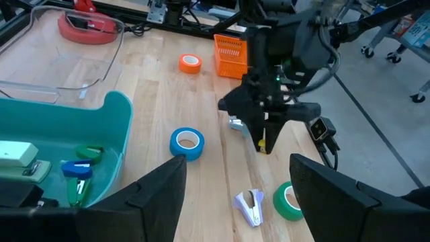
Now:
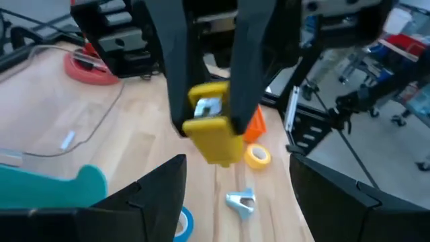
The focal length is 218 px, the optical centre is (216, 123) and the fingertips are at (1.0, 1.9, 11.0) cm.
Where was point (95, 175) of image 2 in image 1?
[121, 99]
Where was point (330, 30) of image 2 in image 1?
out of view
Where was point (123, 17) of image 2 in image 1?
out of view
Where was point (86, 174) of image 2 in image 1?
[112, 99]
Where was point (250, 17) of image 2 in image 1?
out of view
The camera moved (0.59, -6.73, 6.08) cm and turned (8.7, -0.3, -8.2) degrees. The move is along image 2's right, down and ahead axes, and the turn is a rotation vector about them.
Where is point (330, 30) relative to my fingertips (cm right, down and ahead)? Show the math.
Match in image 1: out of view, so can't triangulate
Depth ≈ 13.4 cm
Right of the camera = (x − centre x) × depth ÷ focal length = (330 − 216) × 13.4 ÷ 218 = 7.0 cm
Down from the camera = (y − centre y) × depth ÷ focal length = (30 − 123) × 13.4 ÷ 218 = -5.7 cm
From the fingertips = (right, down, depth) − fingertips = (7.0, -5.7, 13.4) − (1.0, 1.9, 11.0) = (6.0, -7.6, 2.4) cm
If I closed now, would that point be between the fingertips? no
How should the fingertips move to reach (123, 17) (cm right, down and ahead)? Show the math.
Match in image 1: out of view, so can't triangulate
Depth ≈ 14.4 cm
Right of the camera = (x − centre x) × depth ÷ focal length = (123 − 216) × 14.4 ÷ 218 = -6.1 cm
Down from the camera = (y − centre y) × depth ÷ focal length = (17 − 123) × 14.4 ÷ 218 = -7.0 cm
From the fingertips = (right, down, depth) − fingertips = (-6.1, -7.0, 14.4) − (1.0, 1.9, 11.0) = (-7.1, -8.9, 3.4) cm
If I closed now, would that point be between the fingertips? no
